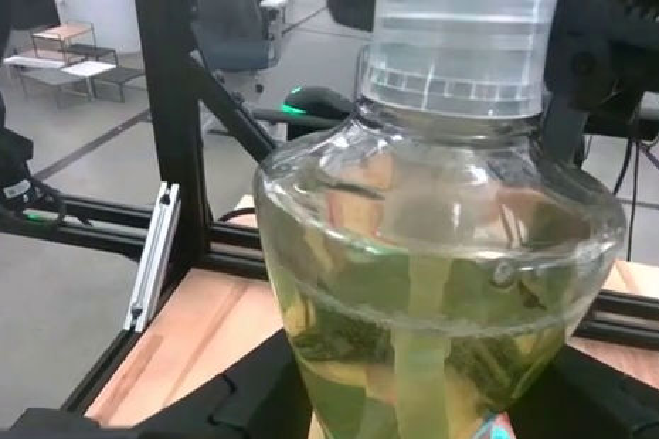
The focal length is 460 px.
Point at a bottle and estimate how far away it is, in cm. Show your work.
Position in the image: (442, 235)
Endpoints: (269, 277), (624, 228)
Size in pixels = sqrt((624 - 269)^2 + (277 - 228)^2) = 358 px
Physical size ≈ 6.0 cm
Distance from the camera = focal length * physical size / size in pixels = 460 * 6.0 / 358 = 7.7 cm
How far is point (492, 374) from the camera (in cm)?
7.7
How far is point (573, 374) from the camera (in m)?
0.076
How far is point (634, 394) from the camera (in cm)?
6.8
